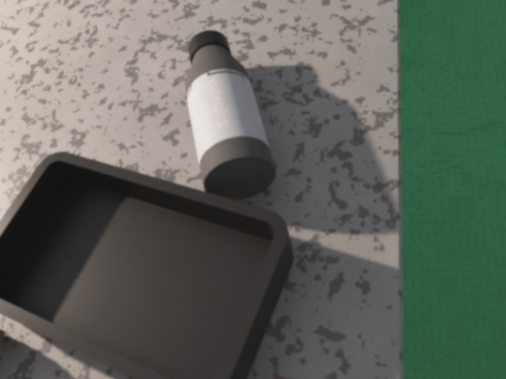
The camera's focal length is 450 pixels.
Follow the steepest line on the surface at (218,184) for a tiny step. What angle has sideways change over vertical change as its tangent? 0 deg
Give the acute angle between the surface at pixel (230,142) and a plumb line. 87 deg
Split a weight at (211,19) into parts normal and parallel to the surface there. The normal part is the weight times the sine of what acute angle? 90 deg
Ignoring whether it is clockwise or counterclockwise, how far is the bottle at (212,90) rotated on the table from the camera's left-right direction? 78 deg
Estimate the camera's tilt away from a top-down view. 33 deg
